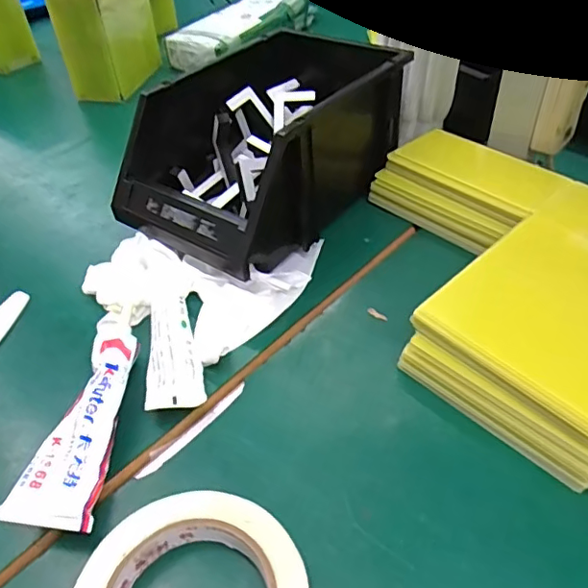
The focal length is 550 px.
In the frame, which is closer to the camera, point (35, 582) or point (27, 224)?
point (35, 582)

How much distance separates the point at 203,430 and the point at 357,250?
0.212 meters

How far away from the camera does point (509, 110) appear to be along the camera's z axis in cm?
49.8

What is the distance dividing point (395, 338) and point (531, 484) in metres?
0.132

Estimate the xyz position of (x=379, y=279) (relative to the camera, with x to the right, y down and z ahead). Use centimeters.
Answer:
(7.0, -1.2, 45.5)

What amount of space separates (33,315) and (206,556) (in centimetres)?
24.9

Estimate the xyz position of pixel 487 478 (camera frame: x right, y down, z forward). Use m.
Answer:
(0.116, 0.111, 0.330)

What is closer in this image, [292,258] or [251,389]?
[251,389]

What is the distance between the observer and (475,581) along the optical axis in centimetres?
28.9

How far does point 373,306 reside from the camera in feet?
1.409

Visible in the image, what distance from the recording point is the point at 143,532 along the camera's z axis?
0.944ft

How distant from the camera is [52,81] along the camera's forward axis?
2.669 ft

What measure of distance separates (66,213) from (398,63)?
0.348 meters

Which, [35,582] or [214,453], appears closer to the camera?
[35,582]

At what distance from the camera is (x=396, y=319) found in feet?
1.373

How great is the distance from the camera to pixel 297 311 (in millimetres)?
428

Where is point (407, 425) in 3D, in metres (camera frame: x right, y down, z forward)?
(0.074, 0.086, 0.359)

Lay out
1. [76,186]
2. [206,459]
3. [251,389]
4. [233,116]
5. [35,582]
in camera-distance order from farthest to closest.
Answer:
[76,186] > [233,116] > [251,389] > [206,459] > [35,582]

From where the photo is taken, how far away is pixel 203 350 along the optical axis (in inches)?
15.55

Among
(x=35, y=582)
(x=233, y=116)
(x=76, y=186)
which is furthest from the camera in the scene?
(x=76, y=186)

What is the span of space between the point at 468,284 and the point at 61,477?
28.7 centimetres

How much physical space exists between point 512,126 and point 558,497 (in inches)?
13.03

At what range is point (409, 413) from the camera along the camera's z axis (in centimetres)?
36.5
